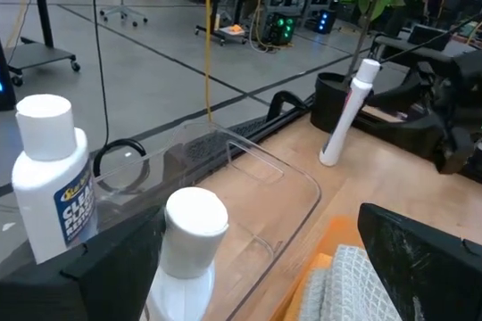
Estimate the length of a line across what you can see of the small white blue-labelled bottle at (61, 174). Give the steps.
Physical size: about 4.4 cm
Endpoints: (12, 183), (90, 170)
Size in pixels = sqrt((90 - 12)^2 + (183 - 170)^2) = 79 px
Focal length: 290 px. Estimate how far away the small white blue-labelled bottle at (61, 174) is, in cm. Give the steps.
Distance from the camera = focal length * physical size / size in pixels = 290 * 4.4 / 79 = 16.2 cm
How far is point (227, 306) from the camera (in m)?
0.28
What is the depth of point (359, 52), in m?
0.56
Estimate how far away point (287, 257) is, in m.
0.34
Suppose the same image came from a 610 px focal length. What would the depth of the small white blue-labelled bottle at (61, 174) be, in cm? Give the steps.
Distance from the camera = focal length * physical size / size in pixels = 610 * 4.4 / 79 = 34.0 cm
